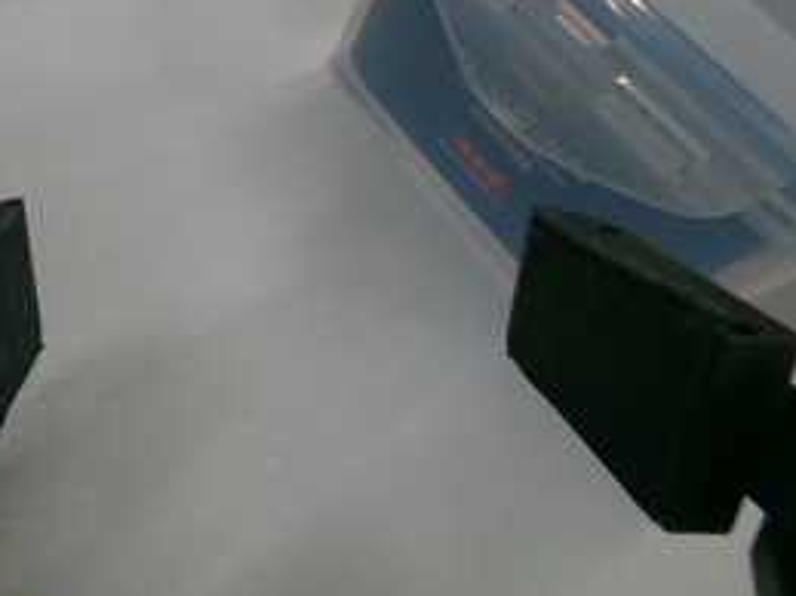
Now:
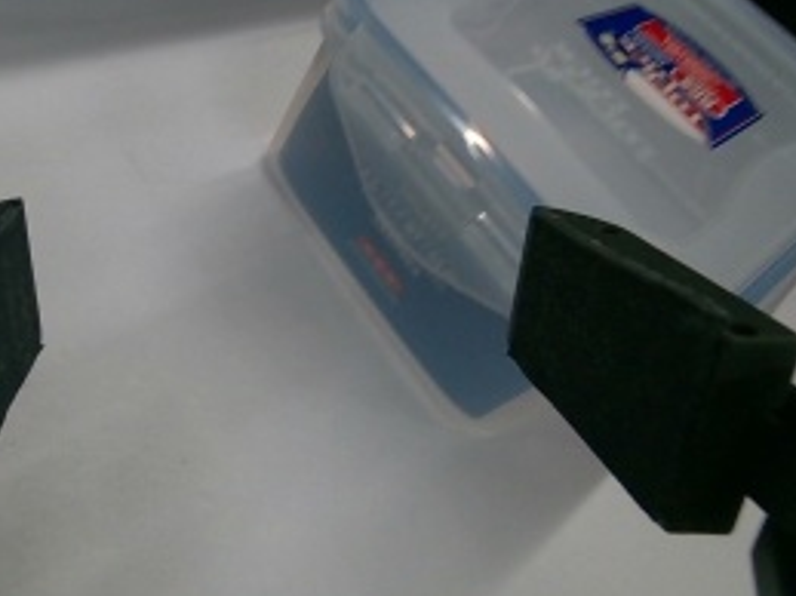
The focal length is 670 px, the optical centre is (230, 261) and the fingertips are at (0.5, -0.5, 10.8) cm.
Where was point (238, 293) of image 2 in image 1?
[306, 212]
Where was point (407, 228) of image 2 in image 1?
[517, 113]
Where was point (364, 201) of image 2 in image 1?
[461, 86]
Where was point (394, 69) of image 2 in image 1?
out of view
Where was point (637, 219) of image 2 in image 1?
out of view
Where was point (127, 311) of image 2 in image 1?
[169, 243]
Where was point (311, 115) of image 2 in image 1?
out of view
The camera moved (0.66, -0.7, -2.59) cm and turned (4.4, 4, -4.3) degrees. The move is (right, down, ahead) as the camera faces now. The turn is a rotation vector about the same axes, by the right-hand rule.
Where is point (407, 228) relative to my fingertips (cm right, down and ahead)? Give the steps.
In image 1: (517, 113)
Lens distortion: small
Corrected for the turn = (517, 113) rotated by (-4.4, -4, 4.3) degrees = (468, 189)
Disparity in x = 468 - 407 = 61 px
Pixels from centre = 468 - 230 = 238 px
Depth = (focal length * move right - pixels from centre * move ahead) / disparity = (670 * 0.66 - 238 * (-2.59)) / 61 = (442.2 - (-616.42)) / 61 = 1058.62 / 61 = 17.4 cm
Right of the camera = (x - centre x) * depth / focal length = (407 - 230) * 17.4 / 670 = 4.6 cm
Down from the camera = (y - centre y) * depth / focal length = (228 - 261) * 17.4 / 670 = -0.9 cm
Offset = (right, down, depth) - fingertips = (4.6, -0.9, 17.4) - (0.5, -0.5, 10.8) = (4.1, -0.4, 6.6) cm
Would closing now pinch that exact spot? no
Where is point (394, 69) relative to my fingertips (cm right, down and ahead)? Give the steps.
In image 1: out of view, so can't triangulate
Depth: about 15.7 cm
Right of the camera = (x - centre x) * depth / focal length = (394 - 230) * 15.7 / 670 = 3.8 cm
Down from the camera = (y - centre y) * depth / focal length = (69 - 261) * 15.7 / 670 = -4.5 cm
Offset = (right, down, depth) - fingertips = (3.8, -4.5, 15.7) - (0.5, -0.5, 10.8) = (3.3, -4.0, 4.9) cm
Would closing now pinch that exact spot? no
